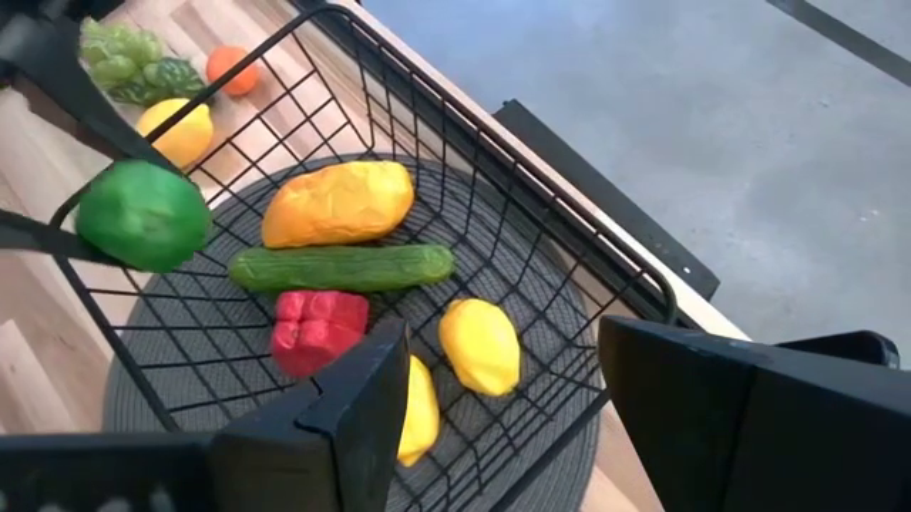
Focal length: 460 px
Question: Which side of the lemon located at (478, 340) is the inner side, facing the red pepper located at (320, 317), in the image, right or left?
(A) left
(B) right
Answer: A

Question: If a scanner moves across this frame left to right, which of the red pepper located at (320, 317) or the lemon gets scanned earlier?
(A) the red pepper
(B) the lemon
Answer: A

